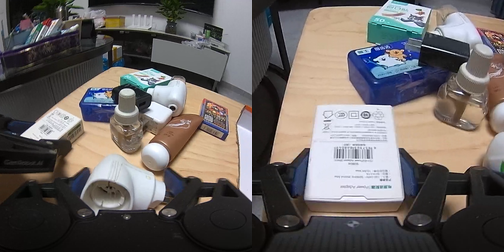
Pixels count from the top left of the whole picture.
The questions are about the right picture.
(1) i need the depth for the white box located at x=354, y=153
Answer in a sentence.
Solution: By my estimate, the white box located at x=354, y=153 is 13.7 centimeters from the camera.
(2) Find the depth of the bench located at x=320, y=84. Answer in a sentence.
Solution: The distance from the camera to the bench located at x=320, y=84 comes out to 23.1 centimeters.
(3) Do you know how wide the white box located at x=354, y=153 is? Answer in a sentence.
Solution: For the white box located at x=354, y=153, the width is 5.6 centimeters.
